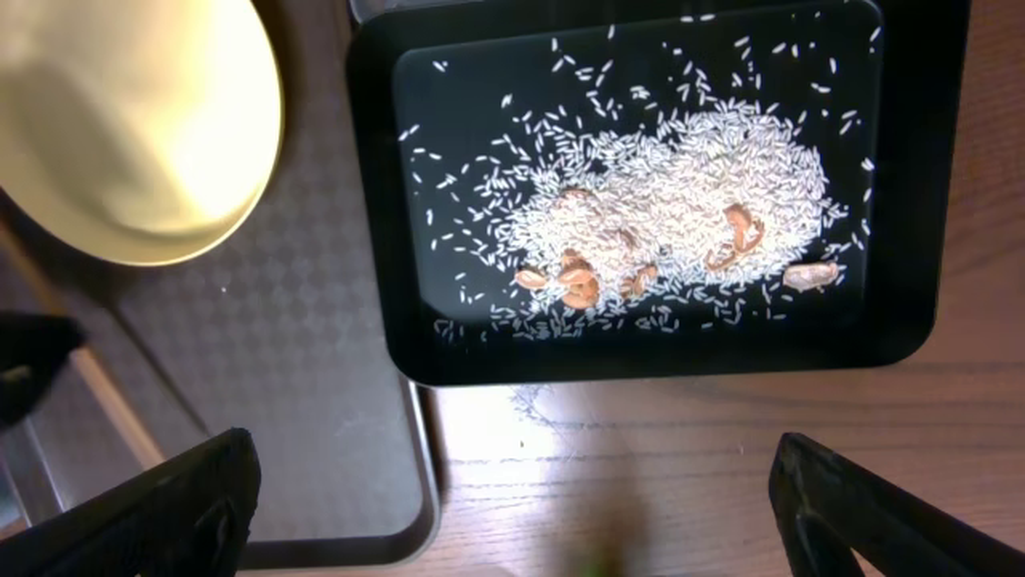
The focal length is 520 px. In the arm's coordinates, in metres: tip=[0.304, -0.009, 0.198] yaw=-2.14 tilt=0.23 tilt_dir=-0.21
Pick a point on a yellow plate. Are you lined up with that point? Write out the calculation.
Yellow plate: at (140, 82)
Going straight down, the gripper lands at: (539, 270)
Offset right in the image ≈ -0.227 m
Offset up in the image ≈ 0.104 m
Image right, in the arm's axes = (cos(yaw), sin(yaw)) = (cos(-2.14), sin(-2.14)) = (-0.539, -0.842)
Image up, in the arm's axes = (-sin(yaw), cos(yaw)) = (0.842, -0.539)
Move = offset right × image right + offset up × image up = -0.227 × (-0.539, -0.842) + 0.104 × (0.842, -0.539) = (0.210, 0.135) m
Goal = tip + move = (0.304, -0.009) + (0.210, 0.135) = (0.514, 0.126) m
Distance to move = √(0.210² + 0.135²) = 0.250 m
Lined up (within 0.02 m)? 0.250 ≥ 0.02, so no
